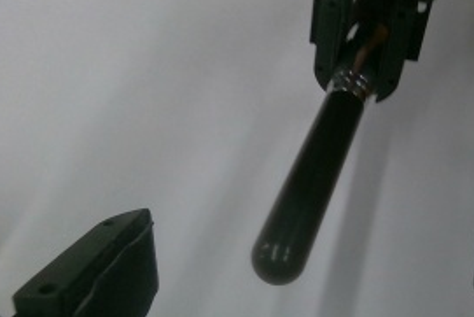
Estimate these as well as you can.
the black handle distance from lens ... 0.106 m
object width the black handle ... 0.014 m
